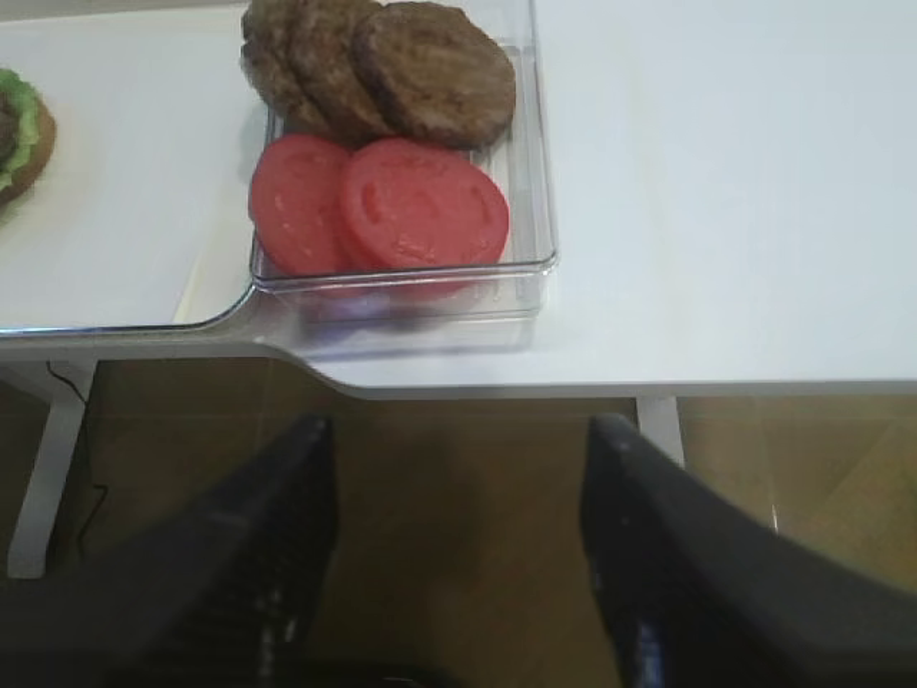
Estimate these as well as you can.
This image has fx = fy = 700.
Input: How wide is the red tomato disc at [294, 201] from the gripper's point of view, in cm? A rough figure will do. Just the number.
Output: 4
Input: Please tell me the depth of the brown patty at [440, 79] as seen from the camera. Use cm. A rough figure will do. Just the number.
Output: 35
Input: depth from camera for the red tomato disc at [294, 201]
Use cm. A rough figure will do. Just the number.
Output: 32
